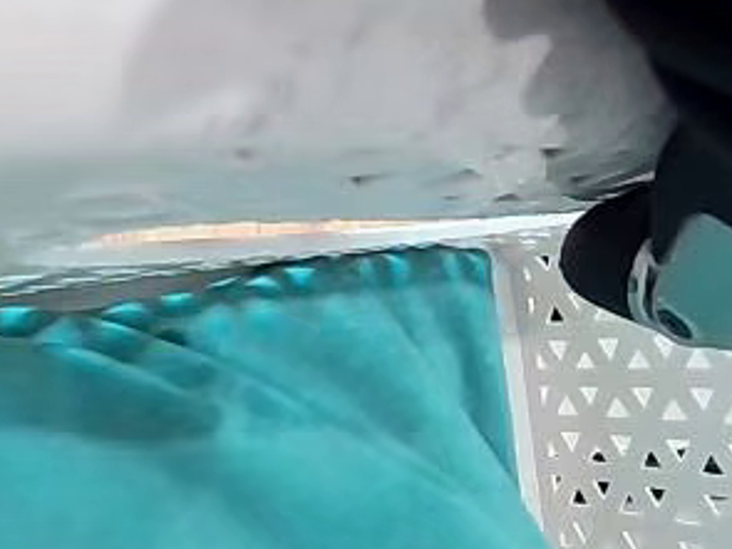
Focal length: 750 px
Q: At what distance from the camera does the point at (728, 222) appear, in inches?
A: about 2.8 inches
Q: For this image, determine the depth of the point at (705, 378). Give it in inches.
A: about 7.9 inches
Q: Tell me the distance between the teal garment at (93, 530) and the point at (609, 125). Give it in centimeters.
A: about 11.1 centimeters
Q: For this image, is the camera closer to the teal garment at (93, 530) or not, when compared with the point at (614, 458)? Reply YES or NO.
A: YES
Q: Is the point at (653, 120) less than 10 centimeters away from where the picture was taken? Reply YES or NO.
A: YES
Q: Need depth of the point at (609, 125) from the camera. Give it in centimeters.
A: about 7.4 centimeters
